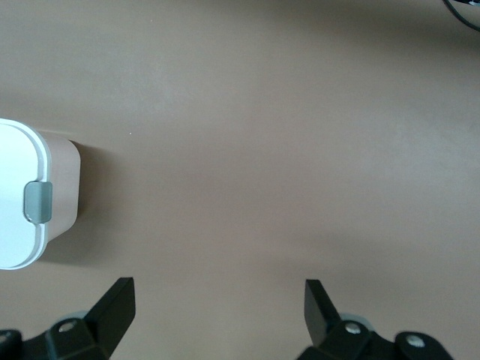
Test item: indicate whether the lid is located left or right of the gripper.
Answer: The lid? left.
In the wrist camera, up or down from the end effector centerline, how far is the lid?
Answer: That's 17 millimeters up, gripper frame.
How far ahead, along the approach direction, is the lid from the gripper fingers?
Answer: Approximately 286 millimeters.
